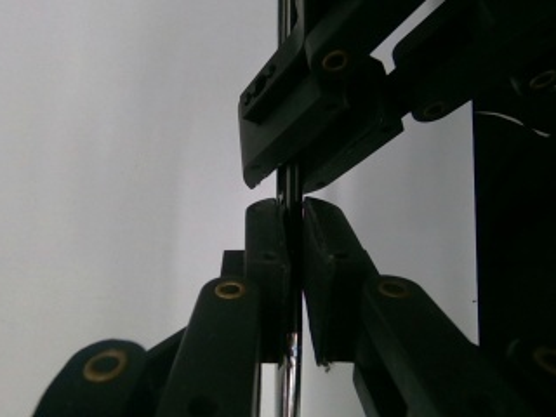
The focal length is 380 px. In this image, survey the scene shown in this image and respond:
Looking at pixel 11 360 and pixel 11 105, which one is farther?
pixel 11 105

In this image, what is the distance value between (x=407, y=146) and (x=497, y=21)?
15.1 cm

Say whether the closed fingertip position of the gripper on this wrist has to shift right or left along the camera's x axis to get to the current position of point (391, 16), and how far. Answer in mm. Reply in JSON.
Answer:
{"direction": "right", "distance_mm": 19}

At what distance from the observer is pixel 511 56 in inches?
3.20

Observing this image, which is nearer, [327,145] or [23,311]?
[327,145]

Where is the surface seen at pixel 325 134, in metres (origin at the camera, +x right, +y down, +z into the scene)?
(0.013, -0.020, 0.104)

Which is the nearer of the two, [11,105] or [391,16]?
[391,16]

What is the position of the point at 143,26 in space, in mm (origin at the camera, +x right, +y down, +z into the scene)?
(-88, -119, 239)

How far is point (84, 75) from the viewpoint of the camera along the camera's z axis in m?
0.23

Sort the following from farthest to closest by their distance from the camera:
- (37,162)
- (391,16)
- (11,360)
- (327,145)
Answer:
(37,162)
(11,360)
(327,145)
(391,16)

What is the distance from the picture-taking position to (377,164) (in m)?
0.22

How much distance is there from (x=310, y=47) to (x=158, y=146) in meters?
0.17

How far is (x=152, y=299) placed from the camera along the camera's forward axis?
0.681 ft

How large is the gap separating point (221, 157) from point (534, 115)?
1.121ft

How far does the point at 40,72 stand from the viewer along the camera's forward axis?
0.765ft

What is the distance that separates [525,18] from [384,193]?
147 mm

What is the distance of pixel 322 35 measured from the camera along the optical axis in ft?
0.25

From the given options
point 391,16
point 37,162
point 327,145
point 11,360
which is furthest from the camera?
point 37,162

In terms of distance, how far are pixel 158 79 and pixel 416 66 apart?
184 millimetres

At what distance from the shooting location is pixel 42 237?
0.21 metres

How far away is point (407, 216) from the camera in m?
0.22

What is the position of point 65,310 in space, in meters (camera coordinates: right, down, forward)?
(-0.122, 0.058, 0.206)

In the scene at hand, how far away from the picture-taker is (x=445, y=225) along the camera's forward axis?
0.709 ft

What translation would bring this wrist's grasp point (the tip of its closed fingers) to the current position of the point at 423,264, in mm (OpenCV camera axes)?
(77, 25, 99)

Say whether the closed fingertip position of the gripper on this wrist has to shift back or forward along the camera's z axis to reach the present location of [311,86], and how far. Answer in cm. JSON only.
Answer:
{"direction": "back", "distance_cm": 2.8}

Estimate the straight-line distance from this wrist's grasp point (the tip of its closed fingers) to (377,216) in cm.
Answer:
11.7

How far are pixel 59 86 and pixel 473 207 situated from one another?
26.2cm
